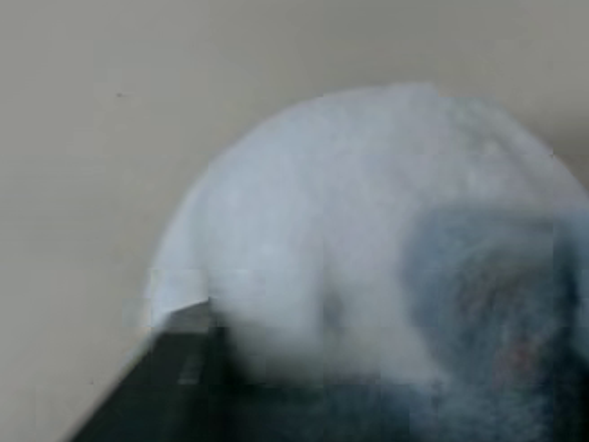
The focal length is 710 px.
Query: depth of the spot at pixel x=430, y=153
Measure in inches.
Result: I'd say 3.5 inches.
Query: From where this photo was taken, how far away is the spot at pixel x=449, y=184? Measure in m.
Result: Its depth is about 0.085 metres.
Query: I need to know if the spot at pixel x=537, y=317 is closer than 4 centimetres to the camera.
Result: no
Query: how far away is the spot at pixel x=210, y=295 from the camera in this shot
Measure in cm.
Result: The depth is 9.3 centimetres.
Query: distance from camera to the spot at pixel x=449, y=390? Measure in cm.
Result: Depth: 7.8 centimetres.
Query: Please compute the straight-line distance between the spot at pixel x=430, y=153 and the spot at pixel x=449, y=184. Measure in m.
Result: Looks like 0.006 metres.
